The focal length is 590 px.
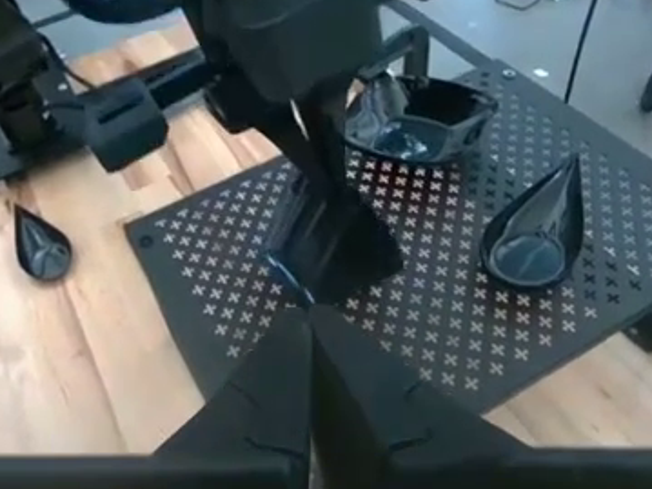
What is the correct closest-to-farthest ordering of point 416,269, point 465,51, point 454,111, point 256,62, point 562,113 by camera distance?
point 256,62, point 416,269, point 454,111, point 562,113, point 465,51

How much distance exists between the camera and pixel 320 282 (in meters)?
0.337

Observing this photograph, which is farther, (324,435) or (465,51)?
(465,51)

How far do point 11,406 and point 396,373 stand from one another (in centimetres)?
46.4

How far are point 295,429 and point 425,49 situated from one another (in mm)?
705

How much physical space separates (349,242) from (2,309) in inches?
13.74

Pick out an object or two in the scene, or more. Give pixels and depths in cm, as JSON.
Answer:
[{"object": "rounded plate", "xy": [422, 117], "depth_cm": 40.2}]

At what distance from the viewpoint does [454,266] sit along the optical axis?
14.09 inches

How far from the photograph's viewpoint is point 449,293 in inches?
13.62

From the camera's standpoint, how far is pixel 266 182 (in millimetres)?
406

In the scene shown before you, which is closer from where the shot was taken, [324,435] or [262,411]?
[262,411]

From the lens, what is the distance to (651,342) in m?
0.469

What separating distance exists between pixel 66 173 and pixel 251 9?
18.64 inches

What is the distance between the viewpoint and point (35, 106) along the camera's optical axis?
0.596m

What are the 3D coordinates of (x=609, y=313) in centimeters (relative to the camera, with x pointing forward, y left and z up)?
(33.4, -14.9, -3.6)

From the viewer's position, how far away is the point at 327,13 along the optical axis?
21.6 centimetres

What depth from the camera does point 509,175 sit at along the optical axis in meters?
0.403

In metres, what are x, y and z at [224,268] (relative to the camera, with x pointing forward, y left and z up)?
(0.360, 0.063, -0.014)
